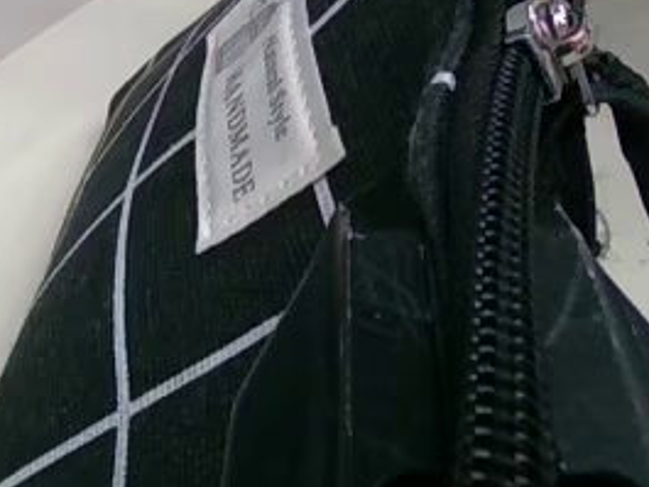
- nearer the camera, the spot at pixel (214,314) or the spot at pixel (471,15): The spot at pixel (471,15).
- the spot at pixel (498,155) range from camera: 8.3 cm.
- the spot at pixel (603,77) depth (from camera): 10.6 cm.
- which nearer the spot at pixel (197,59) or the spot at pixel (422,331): The spot at pixel (422,331).
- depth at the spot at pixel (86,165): 25.6 cm.
